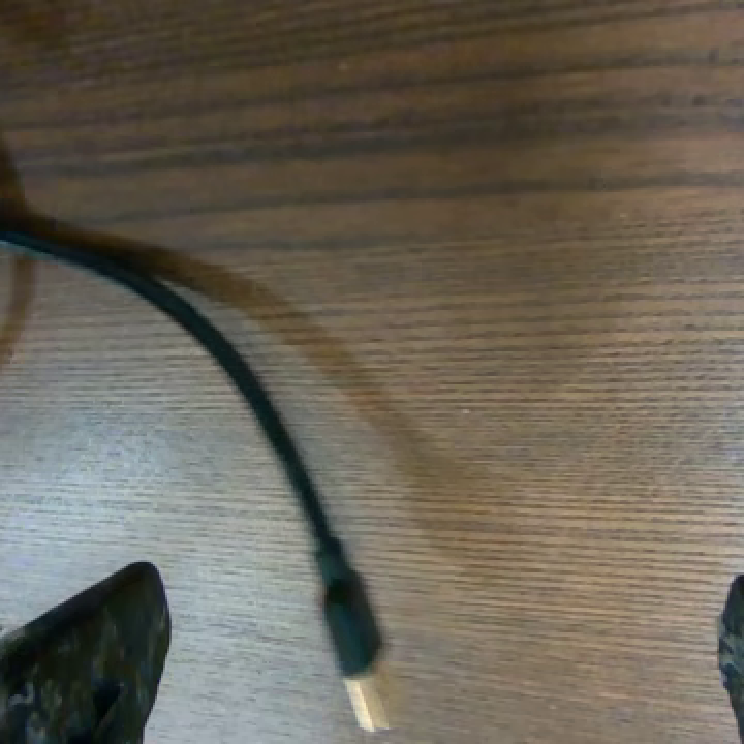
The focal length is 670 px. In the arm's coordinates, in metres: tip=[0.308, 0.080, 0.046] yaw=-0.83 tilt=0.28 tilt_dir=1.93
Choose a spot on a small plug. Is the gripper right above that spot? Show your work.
Small plug: at (346, 608)
Spot straight below the gripper: (518, 447)
Gap right in the picture ≈ -0.043 m
Gap up in the picture ≈ -0.051 m
Picture right, in the arm's axes = (cos(yaw), sin(yaw)) = (cos(-0.83), sin(-0.83)) = (0.675, -0.738)
Picture up, in the arm's axes = (-sin(yaw), cos(yaw)) = (0.738, 0.675)
Move = gap right · picture right + gap up · picture up = -0.043 · (0.675, -0.738) + (-0.051) · (0.738, 0.675) = (-0.067, -0.003) m
New position = tip + move = (0.308, 0.080) + (-0.067, -0.003) = (0.241, 0.077) m
Length of the move = √((-0.067)² + (-0.003)²) = 0.067 m
Lined up (within 0.02 m)? 0.067 ≥ 0.02, so no
